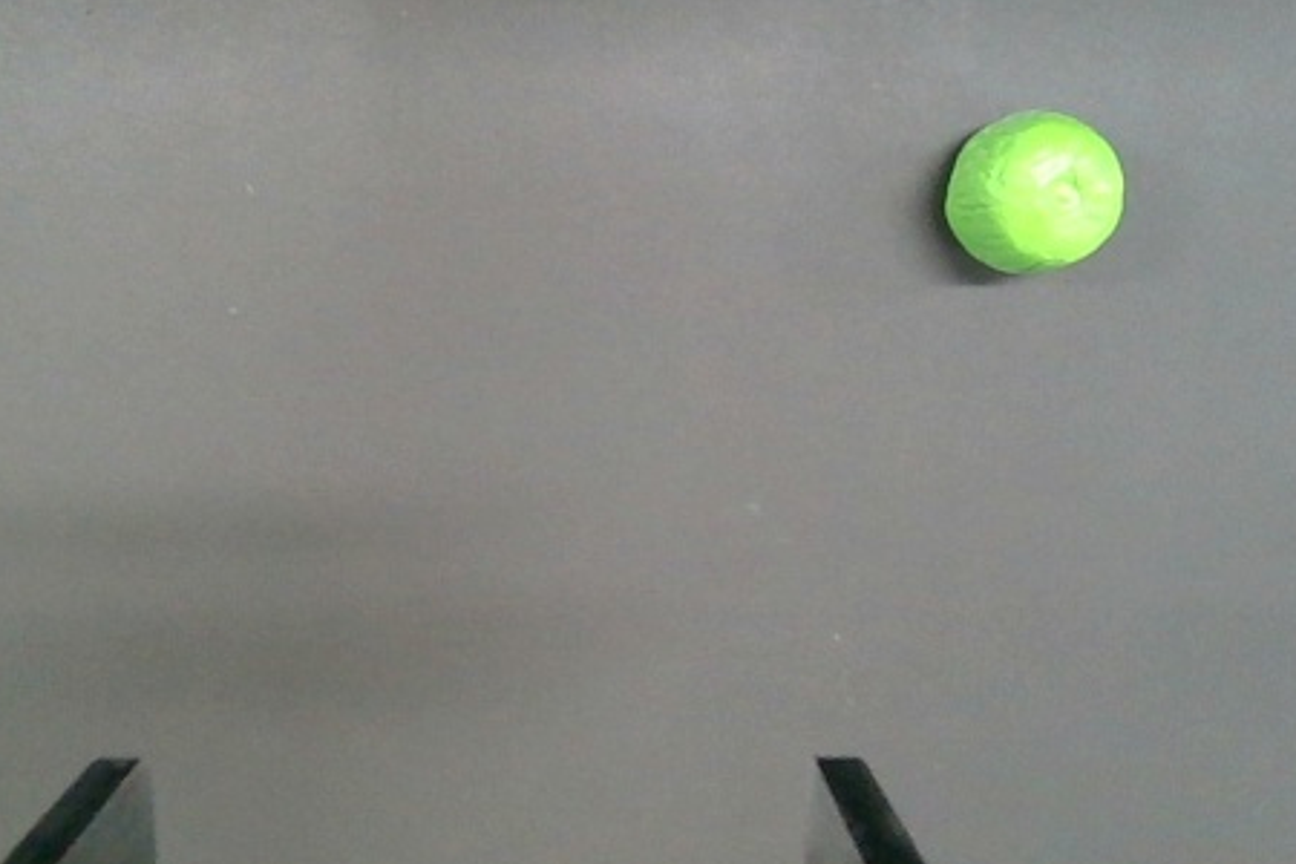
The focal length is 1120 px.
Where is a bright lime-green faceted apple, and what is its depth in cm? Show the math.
Pixel: (1038, 182)
Opposite edges: (1033, 113), (1033, 272)
Span in the image = 272 - 113 = 159 px
True span ≈ 7.1 cm
Depth = focal length * true span / span in the image = 1120 * 7.1 / 159 = 50.0 cm
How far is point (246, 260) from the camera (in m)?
0.57
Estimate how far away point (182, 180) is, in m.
0.57
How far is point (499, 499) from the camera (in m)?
0.59
